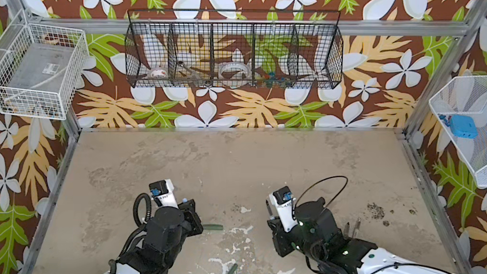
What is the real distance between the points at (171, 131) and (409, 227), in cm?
81.8
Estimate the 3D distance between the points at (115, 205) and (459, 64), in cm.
108.6
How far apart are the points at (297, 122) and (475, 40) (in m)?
0.551
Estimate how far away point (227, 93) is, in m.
1.147
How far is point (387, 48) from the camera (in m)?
1.026
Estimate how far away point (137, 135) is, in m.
1.236
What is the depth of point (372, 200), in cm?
105.1
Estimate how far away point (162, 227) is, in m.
0.636
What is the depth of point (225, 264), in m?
0.922
